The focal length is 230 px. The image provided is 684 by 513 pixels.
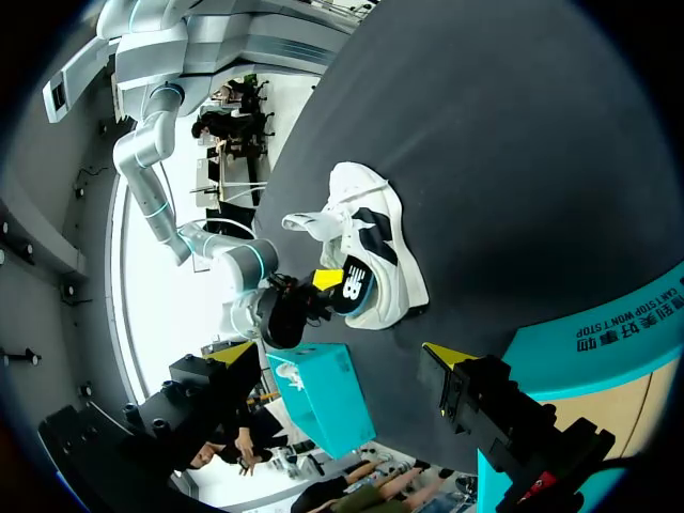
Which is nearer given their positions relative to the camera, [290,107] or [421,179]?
[421,179]

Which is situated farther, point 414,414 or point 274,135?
point 274,135

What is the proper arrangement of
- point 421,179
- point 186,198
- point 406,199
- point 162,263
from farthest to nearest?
1. point 186,198
2. point 162,263
3. point 406,199
4. point 421,179

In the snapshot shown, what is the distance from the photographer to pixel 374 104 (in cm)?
33.6

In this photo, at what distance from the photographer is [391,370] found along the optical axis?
16.21 inches

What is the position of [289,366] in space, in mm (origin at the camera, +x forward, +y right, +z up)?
(662, -164, -337)

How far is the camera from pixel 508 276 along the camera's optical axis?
0.706 feet

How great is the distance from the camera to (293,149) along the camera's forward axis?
2.045 ft

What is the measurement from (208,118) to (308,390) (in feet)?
12.734

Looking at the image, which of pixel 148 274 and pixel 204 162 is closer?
pixel 148 274

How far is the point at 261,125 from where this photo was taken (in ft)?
10.147

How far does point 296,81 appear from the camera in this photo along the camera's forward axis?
6.955 feet

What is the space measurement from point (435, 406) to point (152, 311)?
3.428 meters

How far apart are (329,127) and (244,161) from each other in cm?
387.7

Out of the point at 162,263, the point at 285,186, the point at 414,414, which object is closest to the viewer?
the point at 414,414

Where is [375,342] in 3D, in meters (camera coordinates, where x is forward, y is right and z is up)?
(0.442, 0.074, -0.167)

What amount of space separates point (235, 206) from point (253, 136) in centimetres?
185.0

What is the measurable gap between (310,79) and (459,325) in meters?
2.676

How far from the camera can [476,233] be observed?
0.806 ft

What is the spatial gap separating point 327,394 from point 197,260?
121.06 inches

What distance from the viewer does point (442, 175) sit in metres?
0.269

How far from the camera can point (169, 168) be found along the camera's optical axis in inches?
110.84

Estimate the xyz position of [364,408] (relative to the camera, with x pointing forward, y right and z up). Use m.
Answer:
(0.500, 0.066, -0.385)
